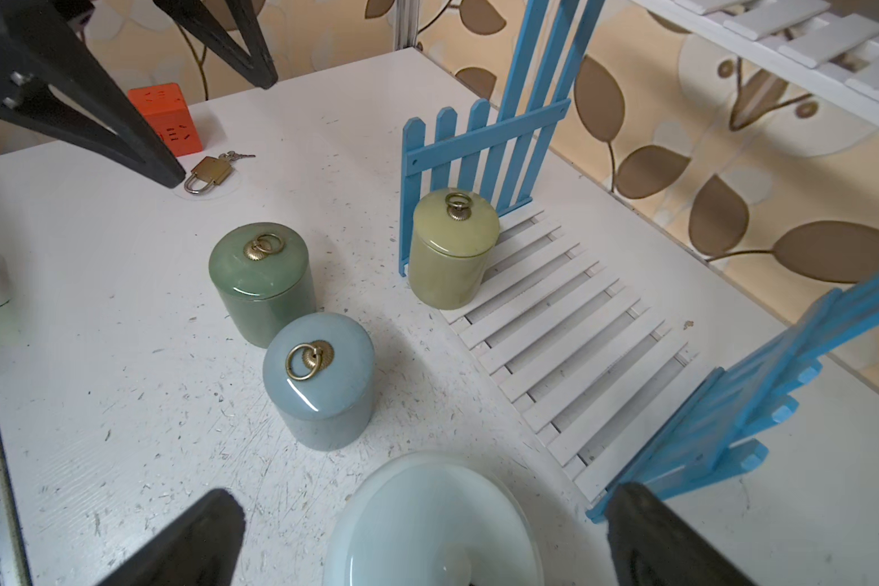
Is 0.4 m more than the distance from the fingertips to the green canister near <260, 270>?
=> yes
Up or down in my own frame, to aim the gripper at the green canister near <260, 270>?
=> down
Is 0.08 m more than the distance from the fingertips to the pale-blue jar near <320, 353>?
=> no
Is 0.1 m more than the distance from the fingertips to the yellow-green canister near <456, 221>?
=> no
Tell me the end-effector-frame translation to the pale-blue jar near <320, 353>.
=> 0.070 m to the left, 0.065 m down and 0.159 m forward
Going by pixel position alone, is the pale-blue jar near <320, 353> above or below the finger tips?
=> above
